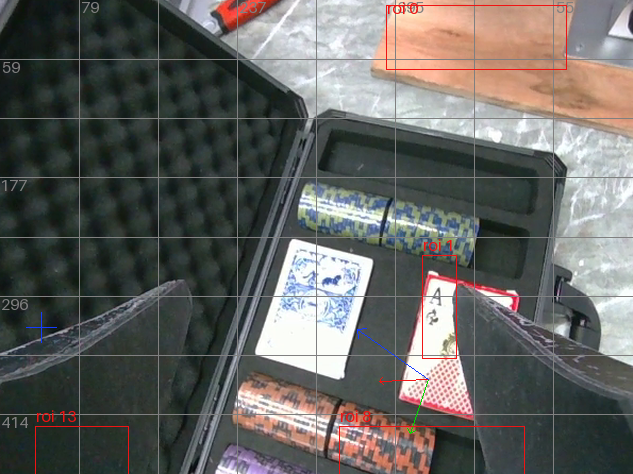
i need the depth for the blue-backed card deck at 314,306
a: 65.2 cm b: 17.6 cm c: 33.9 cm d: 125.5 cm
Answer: c
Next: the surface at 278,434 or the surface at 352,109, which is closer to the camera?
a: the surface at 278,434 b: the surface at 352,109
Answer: a
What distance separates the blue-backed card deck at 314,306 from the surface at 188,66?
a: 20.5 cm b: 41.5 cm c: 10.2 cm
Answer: a
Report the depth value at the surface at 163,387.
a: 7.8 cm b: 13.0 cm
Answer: b
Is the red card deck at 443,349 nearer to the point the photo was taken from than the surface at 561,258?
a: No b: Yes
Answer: b
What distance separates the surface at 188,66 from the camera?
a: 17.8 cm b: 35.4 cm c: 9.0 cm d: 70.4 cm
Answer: b
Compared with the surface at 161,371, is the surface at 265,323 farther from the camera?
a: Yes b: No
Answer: a
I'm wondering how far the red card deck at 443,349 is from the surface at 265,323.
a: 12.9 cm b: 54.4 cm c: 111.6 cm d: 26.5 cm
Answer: a
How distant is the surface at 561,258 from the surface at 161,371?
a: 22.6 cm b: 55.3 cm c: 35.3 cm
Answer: c
